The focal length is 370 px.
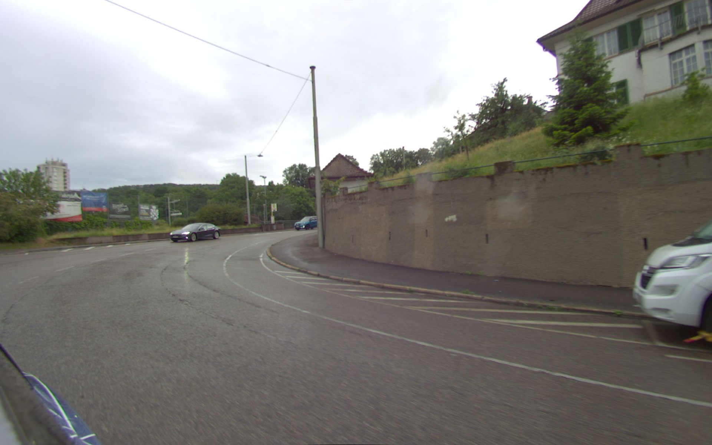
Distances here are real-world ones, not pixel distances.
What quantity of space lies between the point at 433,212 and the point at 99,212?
134 ft

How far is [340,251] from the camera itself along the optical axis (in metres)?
18.3

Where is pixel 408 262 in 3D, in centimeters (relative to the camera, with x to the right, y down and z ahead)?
(212, 148, 1357)

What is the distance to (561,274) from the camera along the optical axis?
9768 mm

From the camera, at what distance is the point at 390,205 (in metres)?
14.6

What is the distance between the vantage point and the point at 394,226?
1440 centimetres

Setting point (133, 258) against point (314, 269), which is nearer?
point (314, 269)

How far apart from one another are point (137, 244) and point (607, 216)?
108 feet

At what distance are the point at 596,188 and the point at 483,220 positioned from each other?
10.1 feet

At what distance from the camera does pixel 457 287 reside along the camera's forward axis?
10163 millimetres

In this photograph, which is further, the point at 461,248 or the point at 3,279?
the point at 3,279

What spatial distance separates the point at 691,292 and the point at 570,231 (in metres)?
5.23

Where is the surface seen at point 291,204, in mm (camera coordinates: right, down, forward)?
(-12436, -3451, 77547)

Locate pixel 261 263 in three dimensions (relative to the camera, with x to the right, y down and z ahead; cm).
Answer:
(-457, 210, 1904)

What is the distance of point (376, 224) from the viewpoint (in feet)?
50.5

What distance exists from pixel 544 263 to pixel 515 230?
3.92 ft

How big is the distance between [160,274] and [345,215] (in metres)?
8.34

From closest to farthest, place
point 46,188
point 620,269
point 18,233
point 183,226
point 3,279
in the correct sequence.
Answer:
point 620,269 → point 3,279 → point 18,233 → point 46,188 → point 183,226

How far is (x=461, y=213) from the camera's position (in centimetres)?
1199

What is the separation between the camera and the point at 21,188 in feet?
106

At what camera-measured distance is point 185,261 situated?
19.8m

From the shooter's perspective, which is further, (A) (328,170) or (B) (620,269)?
(A) (328,170)

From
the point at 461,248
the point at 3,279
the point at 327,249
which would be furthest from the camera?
the point at 327,249
